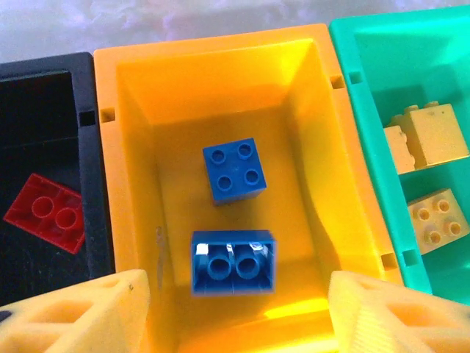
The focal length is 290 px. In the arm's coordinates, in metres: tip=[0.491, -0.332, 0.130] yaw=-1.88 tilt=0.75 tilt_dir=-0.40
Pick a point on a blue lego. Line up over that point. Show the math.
Blue lego: pixel (233, 263)
Where the gripper would land: (228, 257)
Offset right in the picture ≈ 0.003 m
Offset up in the picture ≈ -0.003 m
Picture right, in the arm's axes = (cos(yaw), sin(yaw)) = (cos(-1.88), sin(-1.88)) = (-0.304, -0.953)
Picture up, in the arm's axes = (-sin(yaw), cos(yaw)) = (0.953, -0.304)
Move = offset right * picture right + offset up * picture up = 0.003 * (-0.304, -0.953) + (-0.003) * (0.953, -0.304) = (-0.004, -0.002) m
Target = tip + move = (0.491, -0.332) + (-0.004, -0.002) = (0.487, -0.334) m
Length of the move = sqrt((-0.004)^2 + (-0.002)^2) = 0.004 m
Already lined up (within 0.02 m)? 0.004 < 0.02, so yes
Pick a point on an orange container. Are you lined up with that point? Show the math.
Orange container: pixel (135, 170)
Where the gripper would land: (228, 257)
Offset right in the picture ≈ -0.048 m
Offset up in the picture ≈ 0.042 m
Picture right, in the arm's axes = (cos(yaw), sin(yaw)) = (cos(-1.88), sin(-1.88)) = (-0.304, -0.953)
Picture up, in the arm's axes = (-sin(yaw), cos(yaw)) = (0.953, -0.304)
Move = offset right * picture right + offset up * picture up = -0.048 * (-0.304, -0.953) + 0.042 * (0.953, -0.304) = (0.055, 0.033) m
Target = tip + move = (0.491, -0.332) + (0.055, 0.033) = (0.546, -0.299) m
Length of the move = sqrt(0.055^2 + 0.033^2) = 0.064 m
Lined up (within 0.02 m)? 0.064 >= 0.02, so no
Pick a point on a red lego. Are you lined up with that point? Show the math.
Red lego: pixel (45, 213)
Where the gripper would land: (228, 257)
Offset right in the picture ≈ -0.112 m
Offset up in the picture ≈ 0.024 m
Picture right, in the arm's axes = (cos(yaw), sin(yaw)) = (cos(-1.88), sin(-1.88)) = (-0.304, -0.953)
Picture up, in the arm's axes = (-sin(yaw), cos(yaw)) = (0.953, -0.304)
Move = offset right * picture right + offset up * picture up = -0.112 * (-0.304, -0.953) + 0.024 * (0.953, -0.304) = (0.057, 0.099) m
Target = tip + move = (0.491, -0.332) + (0.057, 0.099) = (0.548, -0.233) m
Length of the move = sqrt(0.057^2 + 0.099^2) = 0.114 m
Lined up (within 0.02 m)? 0.114 >= 0.02, so no
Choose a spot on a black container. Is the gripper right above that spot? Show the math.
Black container: pixel (89, 146)
Where the gripper would land: (228, 257)
Offset right in the picture ≈ -0.066 m
Offset up in the picture ≈ 0.049 m
Picture right, in the arm's axes = (cos(yaw), sin(yaw)) = (cos(-1.88), sin(-1.88)) = (-0.304, -0.953)
Picture up, in the arm's axes = (-sin(yaw), cos(yaw)) = (0.953, -0.304)
Move = offset right * picture right + offset up * picture up = -0.066 * (-0.304, -0.953) + 0.049 * (0.953, -0.304) = (0.067, 0.048) m
Target = tip + move = (0.491, -0.332) + (0.067, 0.048) = (0.558, -0.284) m
Length of the move = sqrt(0.067^2 + 0.048^2) = 0.082 m
Lined up (within 0.02 m)? 0.082 >= 0.02, so no
